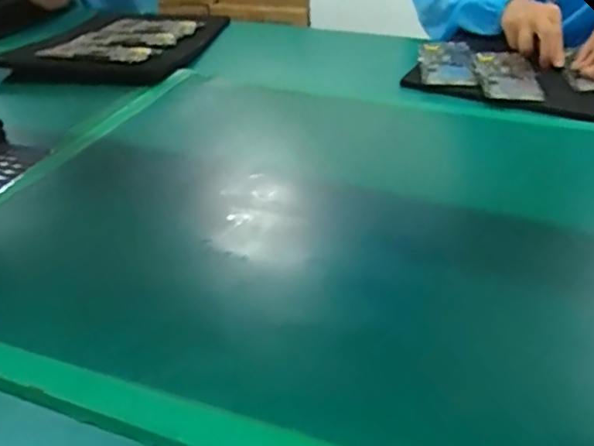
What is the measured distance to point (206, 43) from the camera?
35.91 inches

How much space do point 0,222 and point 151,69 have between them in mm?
348

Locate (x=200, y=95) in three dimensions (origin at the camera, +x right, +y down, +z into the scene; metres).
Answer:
(-0.116, -0.154, 0.715)

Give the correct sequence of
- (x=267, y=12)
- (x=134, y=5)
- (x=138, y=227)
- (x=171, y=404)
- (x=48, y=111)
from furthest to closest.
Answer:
(x=267, y=12), (x=134, y=5), (x=48, y=111), (x=138, y=227), (x=171, y=404)

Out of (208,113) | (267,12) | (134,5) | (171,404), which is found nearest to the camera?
(171,404)

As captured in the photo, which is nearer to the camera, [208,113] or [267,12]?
[208,113]

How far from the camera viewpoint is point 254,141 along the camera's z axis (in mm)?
718

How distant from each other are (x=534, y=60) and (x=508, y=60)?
3.4 centimetres

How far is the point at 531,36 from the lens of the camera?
77.4 centimetres

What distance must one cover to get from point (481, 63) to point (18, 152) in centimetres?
58.3

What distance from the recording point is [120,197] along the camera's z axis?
634 millimetres

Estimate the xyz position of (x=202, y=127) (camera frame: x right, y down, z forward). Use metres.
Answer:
(-0.112, -0.113, 0.701)

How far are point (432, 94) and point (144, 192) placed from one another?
0.38 metres

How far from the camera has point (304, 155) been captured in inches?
28.74

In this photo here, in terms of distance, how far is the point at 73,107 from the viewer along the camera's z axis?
2.720ft

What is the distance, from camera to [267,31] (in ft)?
3.31

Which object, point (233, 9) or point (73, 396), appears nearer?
point (73, 396)

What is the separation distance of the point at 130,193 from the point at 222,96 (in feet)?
0.56

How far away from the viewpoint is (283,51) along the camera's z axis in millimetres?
1022

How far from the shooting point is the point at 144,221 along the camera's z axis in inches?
25.45

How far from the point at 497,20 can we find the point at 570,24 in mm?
100

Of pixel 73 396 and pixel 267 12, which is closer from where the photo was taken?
pixel 73 396

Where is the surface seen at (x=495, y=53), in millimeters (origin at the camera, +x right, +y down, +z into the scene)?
(276, -237, 813)
